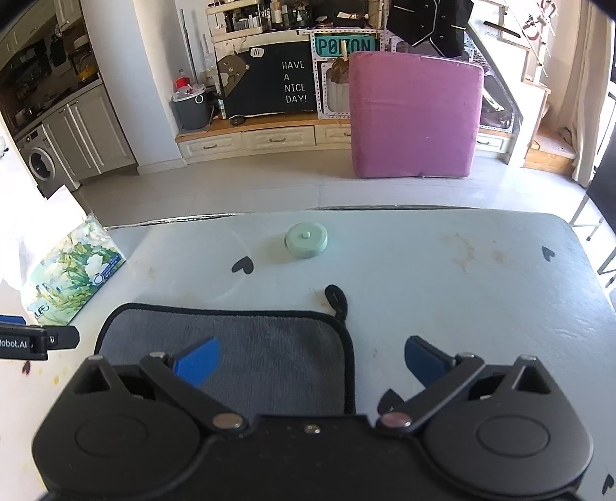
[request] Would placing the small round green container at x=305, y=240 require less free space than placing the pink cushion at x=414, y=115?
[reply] yes
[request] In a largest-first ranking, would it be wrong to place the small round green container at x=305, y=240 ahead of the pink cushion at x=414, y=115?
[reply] yes
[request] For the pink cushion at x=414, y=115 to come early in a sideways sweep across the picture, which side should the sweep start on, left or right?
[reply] right
